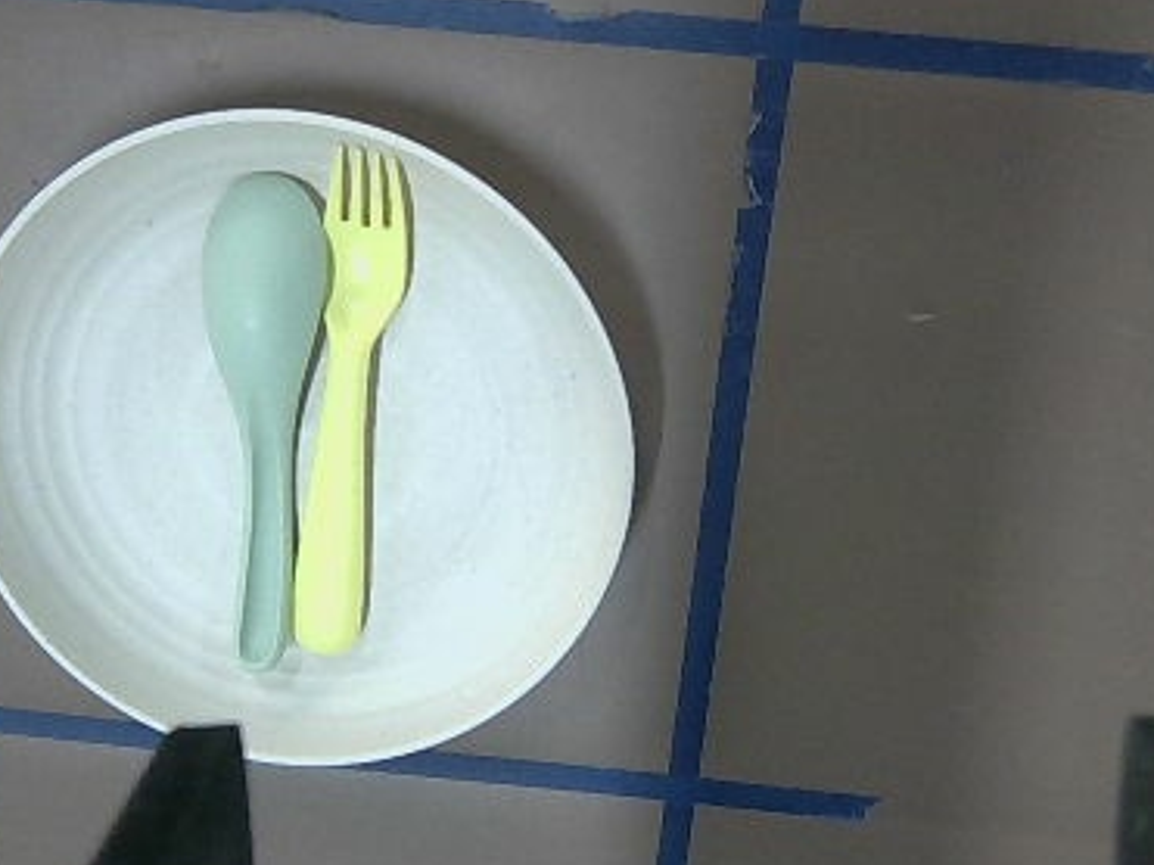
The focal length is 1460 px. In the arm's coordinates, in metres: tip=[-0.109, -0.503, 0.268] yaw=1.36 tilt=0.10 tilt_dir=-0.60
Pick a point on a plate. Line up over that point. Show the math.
Plate: pixel (113, 499)
Spot straight below the gripper: (670, 259)
Offset right in the image: about -0.171 m
Offset up in the image: about -0.073 m
Image right, in the arm's axes = (cos(yaw), sin(yaw)) = (cos(1.36), sin(1.36)) = (0.209, 0.978)
Image up, in the arm's axes = (-sin(yaw), cos(yaw)) = (-0.978, 0.209)
Move = offset right * image right + offset up * image up = -0.171 * (0.209, 0.978) + (-0.073) * (-0.978, 0.209) = (0.036, -0.182) m
Target = tip + move = (-0.109, -0.503) + (0.036, -0.182) = (-0.073, -0.685) m
Length of the move = sqrt(0.036^2 + (-0.182)^2) = 0.186 m
Lined up before the move (within 0.02 m)? 0.186 >= 0.02, so no
